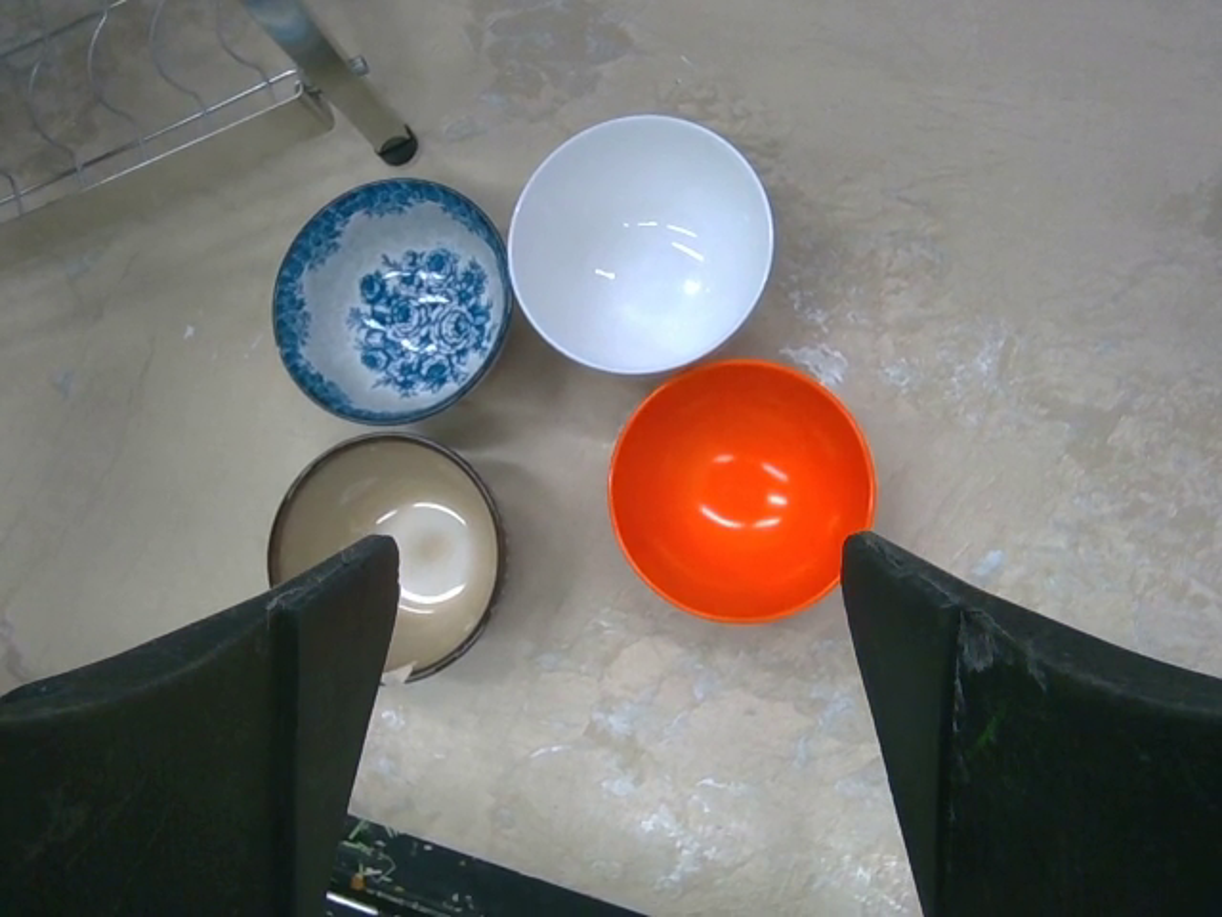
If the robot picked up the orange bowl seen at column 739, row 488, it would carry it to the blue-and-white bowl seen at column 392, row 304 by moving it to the left in the frame.
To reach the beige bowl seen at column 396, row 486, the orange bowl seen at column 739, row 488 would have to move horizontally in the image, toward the left.
